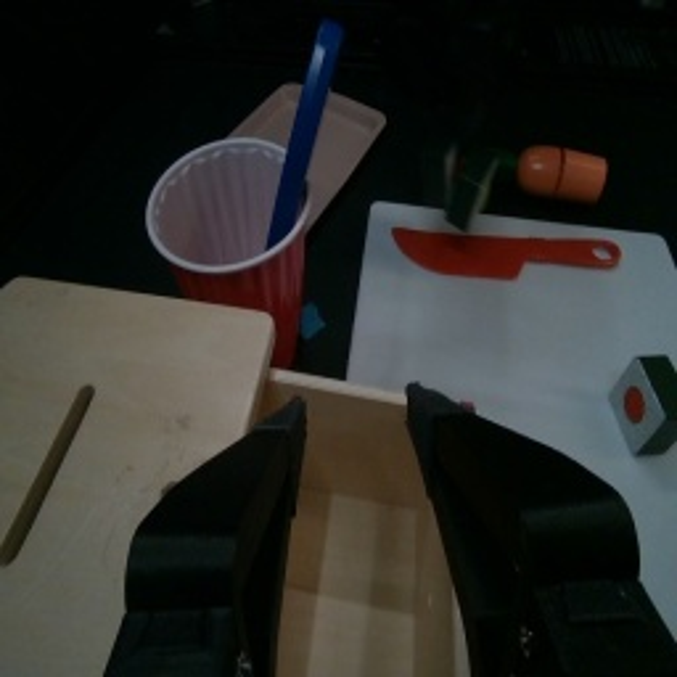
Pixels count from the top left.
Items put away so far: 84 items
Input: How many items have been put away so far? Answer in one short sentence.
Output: So far, 84 items have been put away.
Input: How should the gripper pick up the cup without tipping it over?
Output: Grip it gently by the side and keep it upright so that what's inside doesn't spill out.
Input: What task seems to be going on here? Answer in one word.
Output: Sorting
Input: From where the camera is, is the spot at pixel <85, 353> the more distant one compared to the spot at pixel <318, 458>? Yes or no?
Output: no
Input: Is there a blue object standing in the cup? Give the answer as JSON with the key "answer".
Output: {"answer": "yes"}
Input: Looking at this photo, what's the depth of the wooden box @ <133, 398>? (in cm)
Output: Roughly 16.5 centimeters.
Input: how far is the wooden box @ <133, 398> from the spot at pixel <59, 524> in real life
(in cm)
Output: Around 4.2 centimeters, point to point.
